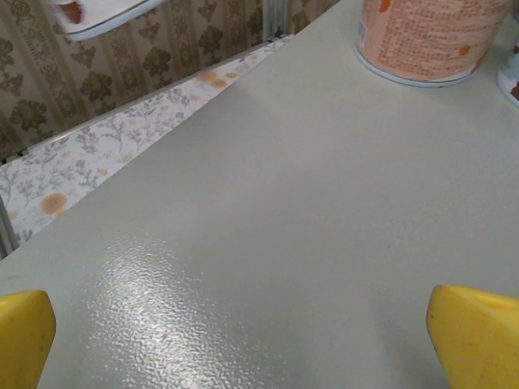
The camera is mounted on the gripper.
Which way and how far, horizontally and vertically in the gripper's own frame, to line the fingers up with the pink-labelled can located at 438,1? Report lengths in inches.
Shift 3.8 in to the right and 2.6 in up.
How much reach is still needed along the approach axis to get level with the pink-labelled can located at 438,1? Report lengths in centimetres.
That'd be 12.2 cm.
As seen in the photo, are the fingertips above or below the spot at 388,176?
In the photo, the fingertips are below the spot at 388,176.
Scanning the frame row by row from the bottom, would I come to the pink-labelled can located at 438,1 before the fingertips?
No.
